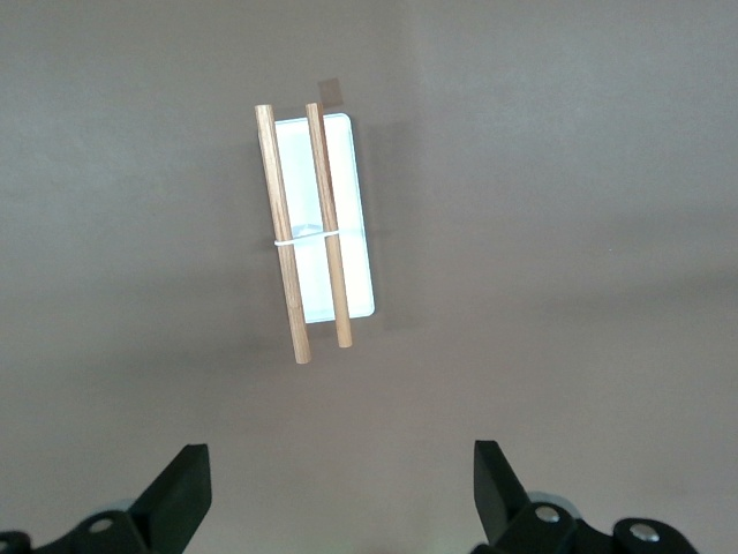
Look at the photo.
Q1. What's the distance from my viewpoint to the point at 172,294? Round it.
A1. That's 55 cm.

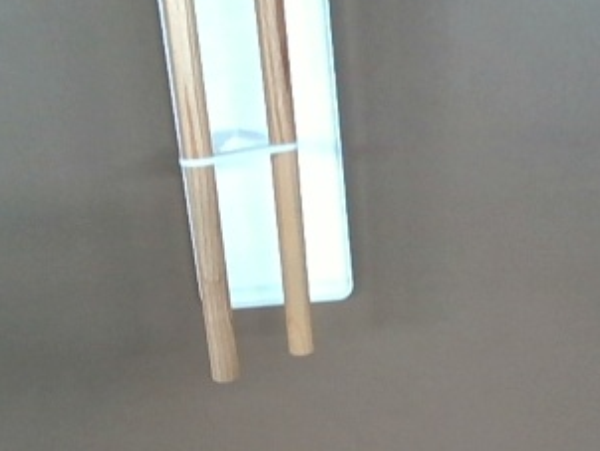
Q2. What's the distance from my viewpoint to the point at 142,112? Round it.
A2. That's 52 cm.

